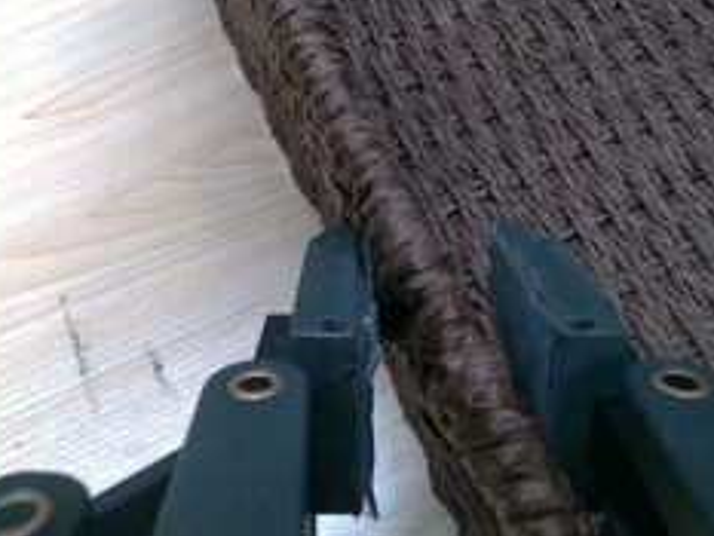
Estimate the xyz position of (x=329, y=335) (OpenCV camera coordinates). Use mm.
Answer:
(-3, 8, 77)

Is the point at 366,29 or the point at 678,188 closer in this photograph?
the point at 678,188

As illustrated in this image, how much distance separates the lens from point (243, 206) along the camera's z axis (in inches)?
8.94

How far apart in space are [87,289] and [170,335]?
0.111ft

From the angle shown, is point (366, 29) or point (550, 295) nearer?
point (550, 295)

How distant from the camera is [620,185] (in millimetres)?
207

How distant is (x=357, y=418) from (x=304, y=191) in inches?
5.67

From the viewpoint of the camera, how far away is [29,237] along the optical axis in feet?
0.75

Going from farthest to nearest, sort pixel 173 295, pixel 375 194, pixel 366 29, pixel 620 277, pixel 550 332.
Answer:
1. pixel 366 29
2. pixel 173 295
3. pixel 620 277
4. pixel 375 194
5. pixel 550 332

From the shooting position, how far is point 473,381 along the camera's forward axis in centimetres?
8.4

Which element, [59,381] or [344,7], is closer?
[59,381]

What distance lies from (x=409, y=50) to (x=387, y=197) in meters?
0.15

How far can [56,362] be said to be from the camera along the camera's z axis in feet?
0.68

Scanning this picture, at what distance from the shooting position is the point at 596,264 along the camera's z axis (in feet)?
0.64

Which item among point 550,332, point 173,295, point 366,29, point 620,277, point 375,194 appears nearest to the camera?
point 550,332

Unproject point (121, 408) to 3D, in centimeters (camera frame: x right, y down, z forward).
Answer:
(-7.0, 4.2, 20.0)

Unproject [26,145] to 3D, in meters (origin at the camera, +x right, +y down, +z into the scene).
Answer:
(-0.122, -0.046, 0.245)

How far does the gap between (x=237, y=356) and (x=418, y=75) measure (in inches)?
4.51

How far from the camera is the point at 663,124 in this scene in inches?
8.53

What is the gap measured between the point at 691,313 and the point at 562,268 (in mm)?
118

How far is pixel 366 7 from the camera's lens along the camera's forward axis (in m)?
0.25

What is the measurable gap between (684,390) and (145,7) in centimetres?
26.5

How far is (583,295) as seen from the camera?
0.277ft
